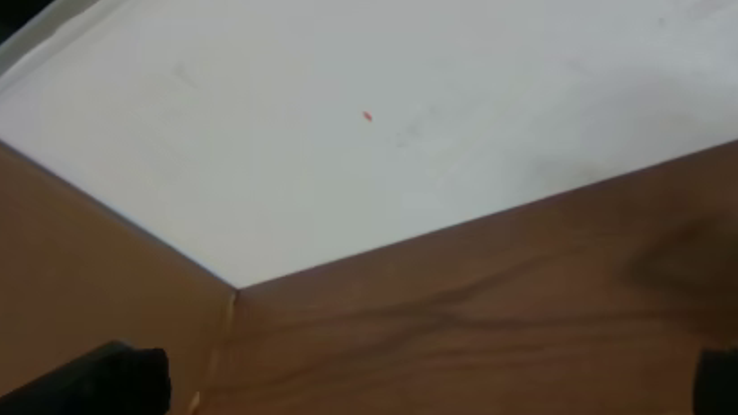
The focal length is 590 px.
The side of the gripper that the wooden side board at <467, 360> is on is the right.
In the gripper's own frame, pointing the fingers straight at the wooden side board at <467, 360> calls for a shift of 29 mm right and 294 mm down.
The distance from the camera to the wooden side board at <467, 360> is 499 mm.
